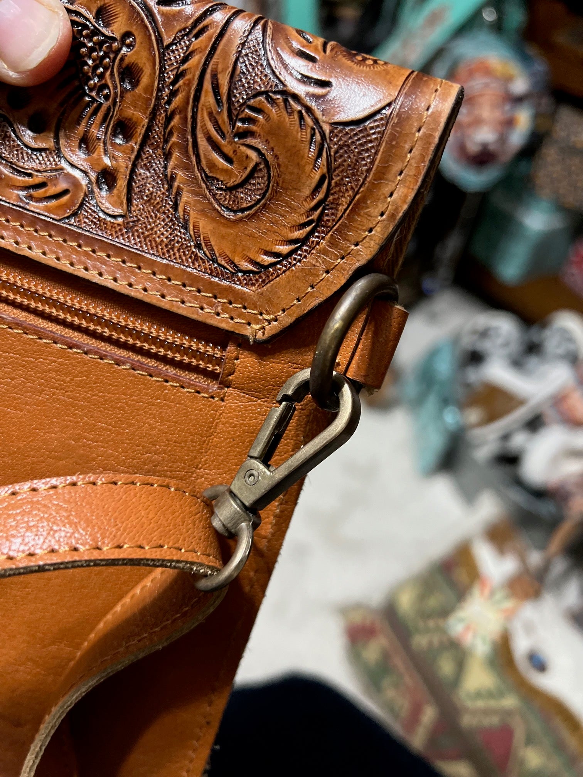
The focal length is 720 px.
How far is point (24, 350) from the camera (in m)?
0.14
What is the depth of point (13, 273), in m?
0.14
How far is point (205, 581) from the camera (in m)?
0.13
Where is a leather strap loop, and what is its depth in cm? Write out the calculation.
Position in the image: (372, 343)
Edges: (354, 380), (391, 302)
Size in pixels = √((391 - 354)² + (380 - 302)²) = 86 px
Actual size ≈ 1.6 cm
Depth = focal length × actual size / size in pixels = 720 × 1.6 / 86 = 13.4 cm
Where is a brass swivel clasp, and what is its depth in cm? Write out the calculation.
Position in the image: (275, 425)
Edges: (203, 588), (385, 276)
Size in pixels = √((385 - 203)² + (588 - 276)²) = 361 px
Actual size ≈ 6.4 cm
Depth = focal length × actual size / size in pixels = 720 × 6.4 / 361 = 12.8 cm
